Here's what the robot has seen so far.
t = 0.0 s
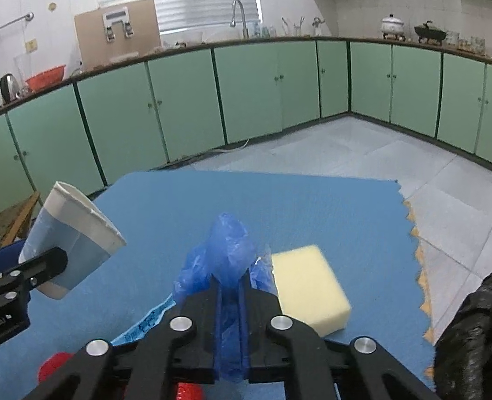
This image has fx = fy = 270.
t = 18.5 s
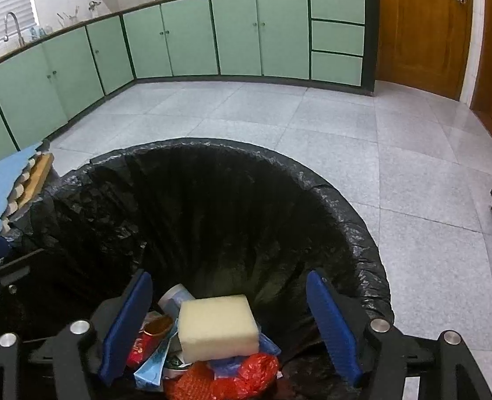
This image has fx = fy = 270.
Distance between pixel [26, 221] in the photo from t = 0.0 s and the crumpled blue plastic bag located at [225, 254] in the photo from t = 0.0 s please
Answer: The distance is about 1.05 m.
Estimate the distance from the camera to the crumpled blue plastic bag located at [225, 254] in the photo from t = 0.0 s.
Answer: Depth: 0.11 m.
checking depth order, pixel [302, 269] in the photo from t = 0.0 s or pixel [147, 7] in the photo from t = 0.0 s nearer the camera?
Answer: The nearer one is pixel [302, 269] in the photo from t = 0.0 s.
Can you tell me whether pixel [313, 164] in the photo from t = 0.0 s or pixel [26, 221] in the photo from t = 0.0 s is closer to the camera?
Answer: That's pixel [26, 221] in the photo from t = 0.0 s.
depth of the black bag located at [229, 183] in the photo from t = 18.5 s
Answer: It's roughly 0.28 m from the lens.
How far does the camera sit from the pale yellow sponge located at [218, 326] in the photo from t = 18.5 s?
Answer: Maybe 0.29 m.
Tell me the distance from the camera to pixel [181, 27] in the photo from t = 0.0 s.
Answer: About 1.82 m from the camera.
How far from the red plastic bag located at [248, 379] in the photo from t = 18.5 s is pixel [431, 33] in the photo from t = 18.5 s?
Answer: That's roughly 2.55 m.
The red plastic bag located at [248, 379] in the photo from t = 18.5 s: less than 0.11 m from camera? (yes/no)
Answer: no
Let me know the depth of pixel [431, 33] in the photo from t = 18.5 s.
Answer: It's 1.53 m away.
